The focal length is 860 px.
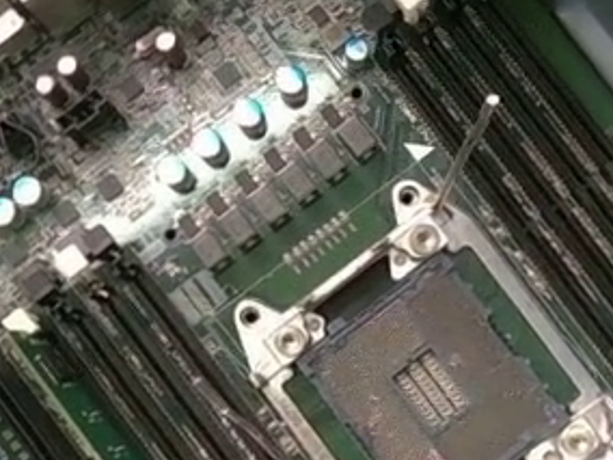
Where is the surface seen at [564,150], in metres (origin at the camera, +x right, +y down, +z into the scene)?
(0.072, -0.022, 0.243)

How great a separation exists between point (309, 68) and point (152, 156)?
0.171ft

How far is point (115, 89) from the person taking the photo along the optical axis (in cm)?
25.4

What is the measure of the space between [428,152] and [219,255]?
66 millimetres

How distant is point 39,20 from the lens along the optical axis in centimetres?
24.1

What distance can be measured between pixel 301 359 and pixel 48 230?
0.270 ft

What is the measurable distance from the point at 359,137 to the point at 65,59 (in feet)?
0.277

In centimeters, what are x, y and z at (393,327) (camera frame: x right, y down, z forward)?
(2.5, 2.8, 24.0)

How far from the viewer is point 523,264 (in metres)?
0.242

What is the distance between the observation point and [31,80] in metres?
0.253

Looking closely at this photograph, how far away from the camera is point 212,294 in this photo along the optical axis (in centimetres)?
24.6

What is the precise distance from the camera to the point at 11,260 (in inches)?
9.82

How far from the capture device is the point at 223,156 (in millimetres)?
247

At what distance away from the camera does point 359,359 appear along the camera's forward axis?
0.784 ft
